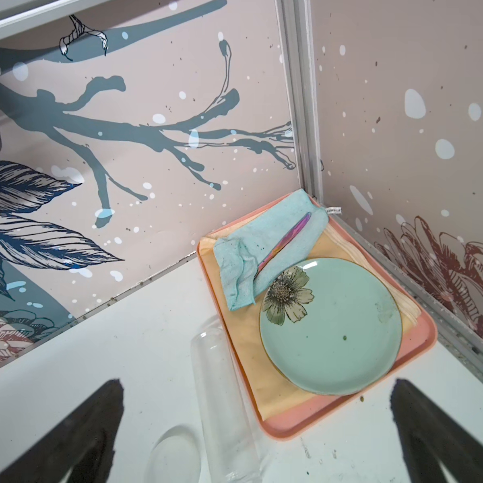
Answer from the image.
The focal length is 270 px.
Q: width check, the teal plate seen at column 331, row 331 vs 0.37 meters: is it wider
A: no
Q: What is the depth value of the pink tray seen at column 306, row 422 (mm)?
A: Approximately 336 millimeters.
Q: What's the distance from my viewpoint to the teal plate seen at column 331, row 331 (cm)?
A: I'd say 39.2 centimeters.
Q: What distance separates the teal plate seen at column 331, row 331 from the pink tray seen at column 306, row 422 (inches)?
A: Approximately 4.5 inches.
